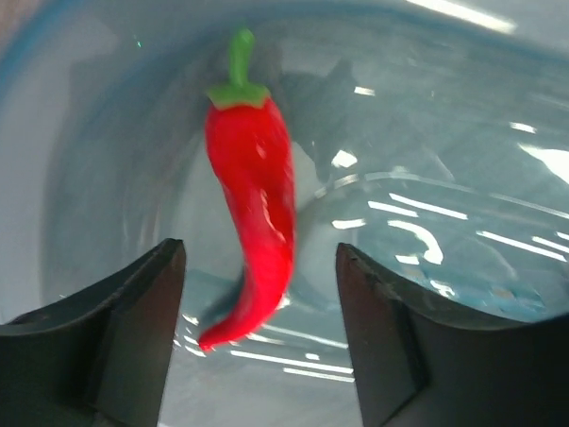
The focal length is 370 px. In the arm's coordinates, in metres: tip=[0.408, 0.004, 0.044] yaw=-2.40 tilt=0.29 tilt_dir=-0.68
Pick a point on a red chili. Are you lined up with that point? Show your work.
Red chili: pixel (253, 229)
Where the gripper would land: (259, 247)
Offset right in the image ≈ -0.002 m
Offset up in the image ≈ 0.013 m
Image right, in the arm's axes = (cos(yaw), sin(yaw)) = (cos(-2.40), sin(-2.40)) = (-0.737, -0.675)
Image up, in the arm's axes = (-sin(yaw), cos(yaw)) = (0.675, -0.737)
Move = offset right × image right + offset up × image up = -0.002 × (-0.737, -0.675) + 0.013 × (0.675, -0.737) = (0.010, -0.008) m
Target = tip + move = (0.408, 0.004) + (0.010, -0.008) = (0.418, -0.004) m
Length of the move = √(0.010² + (-0.008)²) = 0.013 m
Lined up (within 0.02 m)? 0.013 < 0.02, so yes
